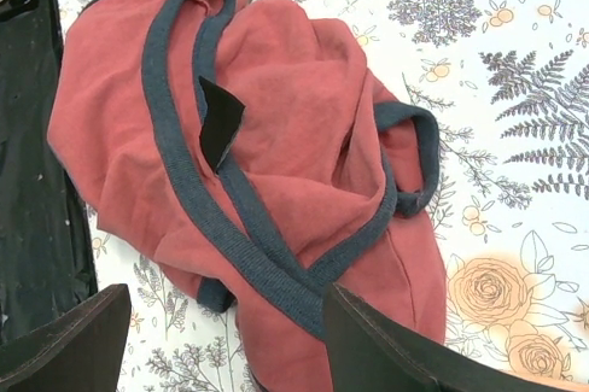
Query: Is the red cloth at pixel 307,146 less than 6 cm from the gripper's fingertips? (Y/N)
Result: N
